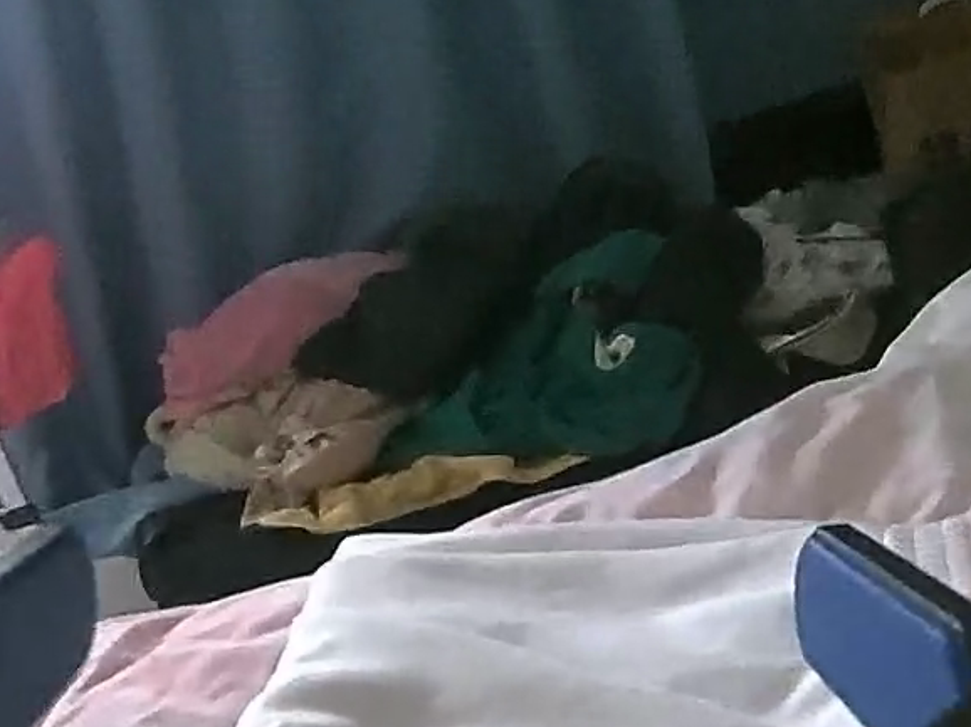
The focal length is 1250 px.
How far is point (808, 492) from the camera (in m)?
0.687
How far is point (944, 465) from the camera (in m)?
0.673
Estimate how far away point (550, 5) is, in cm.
182.1
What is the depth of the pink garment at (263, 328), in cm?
170.8
